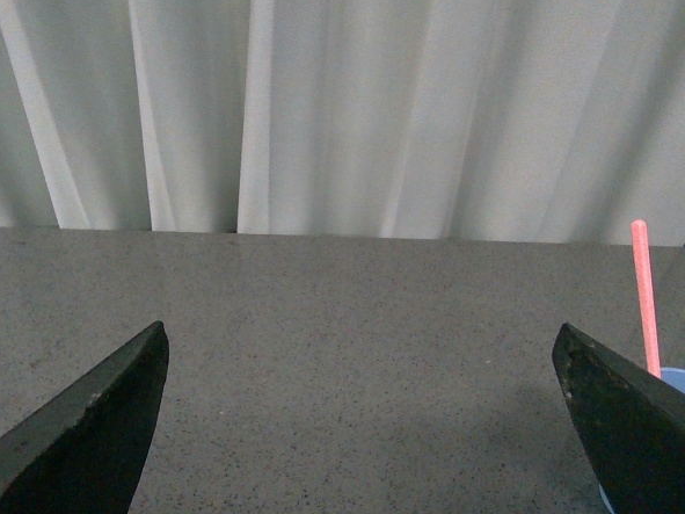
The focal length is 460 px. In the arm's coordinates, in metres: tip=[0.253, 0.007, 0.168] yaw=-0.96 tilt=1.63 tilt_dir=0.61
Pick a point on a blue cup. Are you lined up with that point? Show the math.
Blue cup: pixel (678, 375)
Going straight down, the gripper lands: below the image
Gap right in the image ~ 0.257 m
Gap up in the image ~ 0.166 m
Image right, in the arm's axes = (cos(yaw), sin(yaw)) = (cos(-0.96), sin(-0.96)) = (0.574, -0.819)
Image up, in the arm's axes = (-sin(yaw), cos(yaw)) = (0.819, 0.574)
Move = gap right * image right + gap up * image up = 0.257 * (0.574, -0.819) + 0.166 * (0.819, 0.574) = (0.283, -0.115) m
New position = tip + move = (0.253, 0.007) + (0.283, -0.115) = (0.536, -0.108) m
Distance to move = sqrt(0.283**2 + (-0.115)**2) = 0.305 m
Lined up (within 0.02 m)? 0.305 >= 0.02, so no
